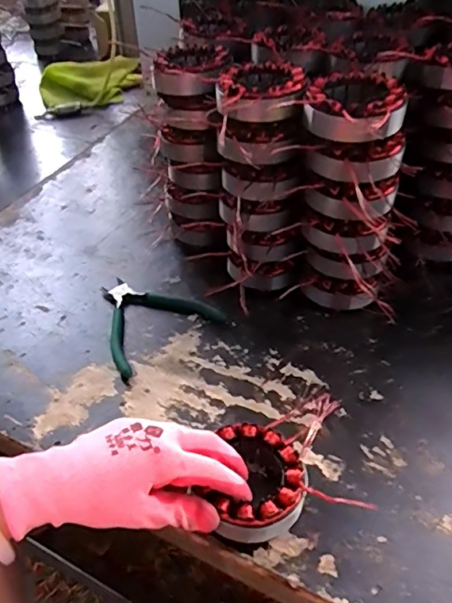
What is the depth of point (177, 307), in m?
0.563
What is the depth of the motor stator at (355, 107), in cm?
45.3
